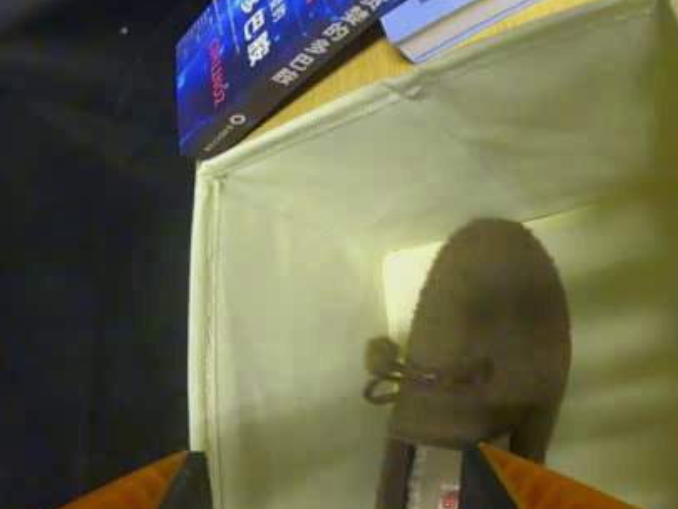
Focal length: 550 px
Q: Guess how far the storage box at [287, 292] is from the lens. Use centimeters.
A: Roughly 26.1 centimeters from the viewpoint.
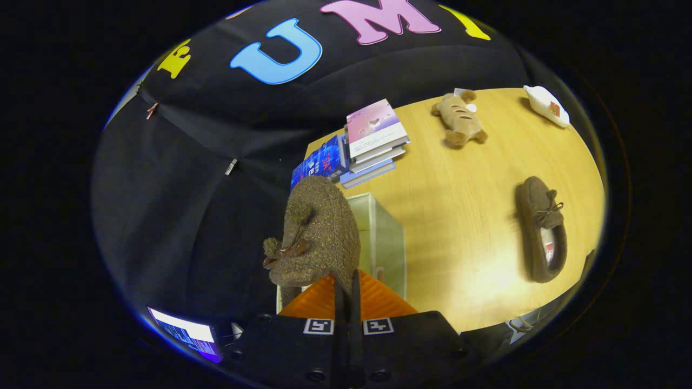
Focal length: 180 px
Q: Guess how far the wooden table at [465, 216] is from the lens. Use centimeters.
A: Roughly 32.0 centimeters from the viewpoint.
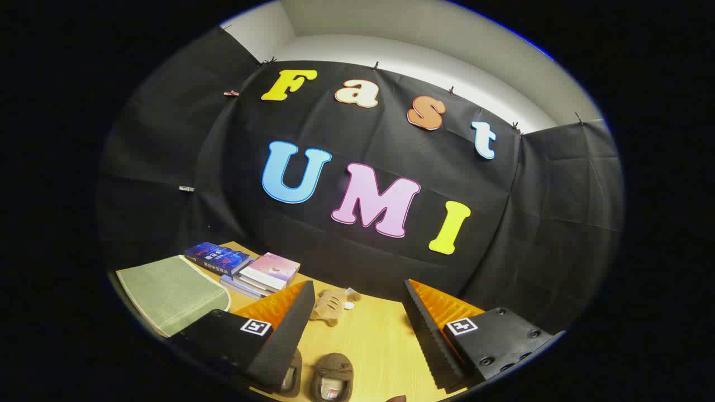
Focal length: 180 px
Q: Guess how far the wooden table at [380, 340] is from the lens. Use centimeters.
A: Roughly 42.4 centimeters from the viewpoint.
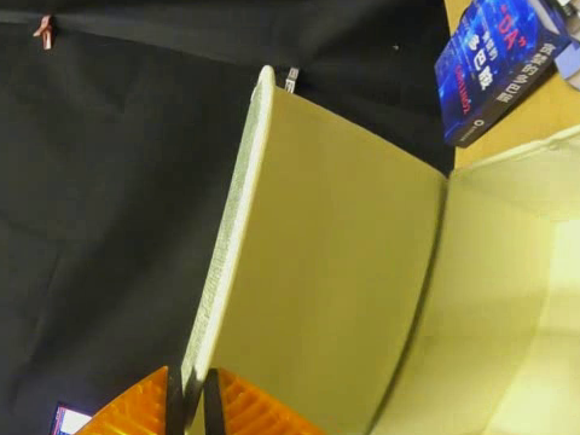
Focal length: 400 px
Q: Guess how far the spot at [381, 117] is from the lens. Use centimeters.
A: Roughly 95.5 centimeters from the viewpoint.
